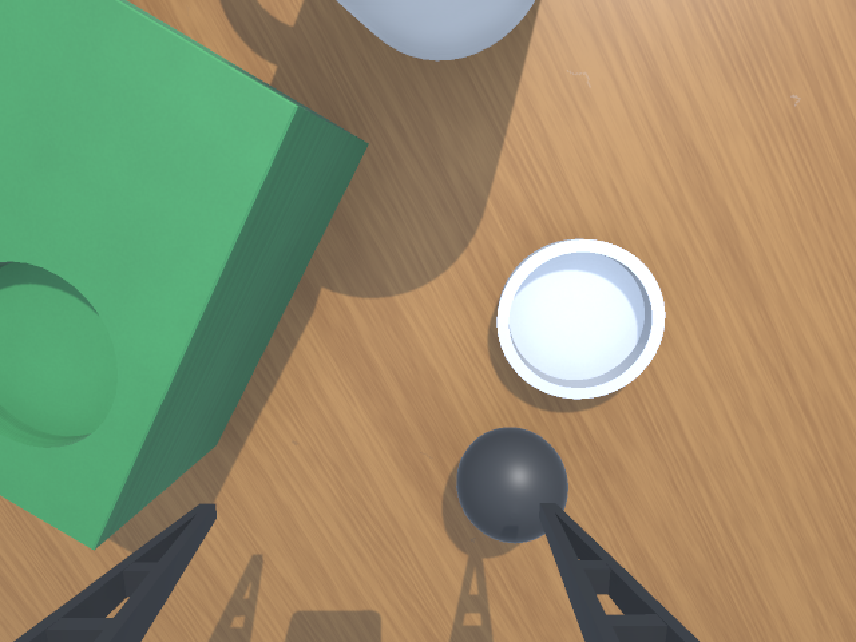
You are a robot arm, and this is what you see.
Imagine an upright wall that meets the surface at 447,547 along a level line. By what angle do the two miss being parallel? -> 90°
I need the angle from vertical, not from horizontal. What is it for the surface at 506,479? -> 55°
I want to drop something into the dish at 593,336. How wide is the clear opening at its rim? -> 4.9 centimetres
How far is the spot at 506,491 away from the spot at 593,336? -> 6.5 centimetres
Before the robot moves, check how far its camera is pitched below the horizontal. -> 76°
